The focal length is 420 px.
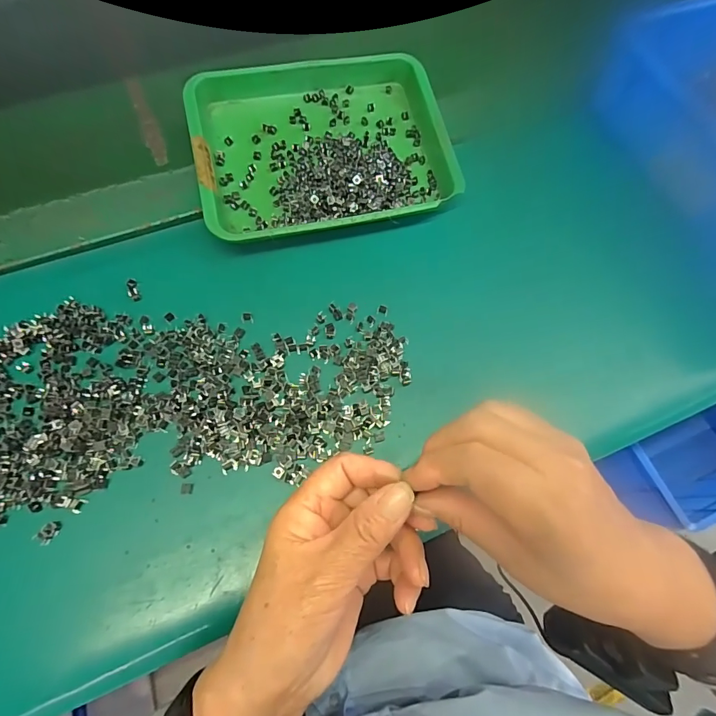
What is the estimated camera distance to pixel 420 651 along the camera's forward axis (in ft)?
1.15

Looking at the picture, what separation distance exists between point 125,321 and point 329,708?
33.5 cm

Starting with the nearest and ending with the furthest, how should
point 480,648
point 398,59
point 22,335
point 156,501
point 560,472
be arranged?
point 560,472 < point 156,501 < point 22,335 < point 480,648 < point 398,59

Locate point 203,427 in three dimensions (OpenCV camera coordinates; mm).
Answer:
(-105, 47, 285)

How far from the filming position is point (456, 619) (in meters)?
0.38

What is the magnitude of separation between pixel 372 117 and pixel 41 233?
0.30 meters

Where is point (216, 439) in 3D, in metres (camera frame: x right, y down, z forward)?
(-0.095, 0.055, 0.283)

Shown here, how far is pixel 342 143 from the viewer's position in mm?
375

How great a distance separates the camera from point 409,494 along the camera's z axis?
204 millimetres

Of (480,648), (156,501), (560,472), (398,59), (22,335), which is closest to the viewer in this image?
(560,472)

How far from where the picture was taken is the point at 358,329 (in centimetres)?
32.2

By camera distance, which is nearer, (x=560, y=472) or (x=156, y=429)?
(x=560, y=472)

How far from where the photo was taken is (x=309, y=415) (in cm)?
29.1

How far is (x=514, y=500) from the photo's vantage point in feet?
0.58

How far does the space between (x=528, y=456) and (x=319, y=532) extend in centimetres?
10.7

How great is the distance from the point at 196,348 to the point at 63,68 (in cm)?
83.7

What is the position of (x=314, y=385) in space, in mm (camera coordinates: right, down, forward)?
(-31, 20, 301)

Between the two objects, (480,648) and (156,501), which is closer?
(156,501)

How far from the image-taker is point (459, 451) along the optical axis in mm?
190

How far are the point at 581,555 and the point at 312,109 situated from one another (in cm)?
39.8

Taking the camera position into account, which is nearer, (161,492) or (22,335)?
(161,492)

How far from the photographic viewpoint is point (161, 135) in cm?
39.8

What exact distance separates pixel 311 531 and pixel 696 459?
1312 mm
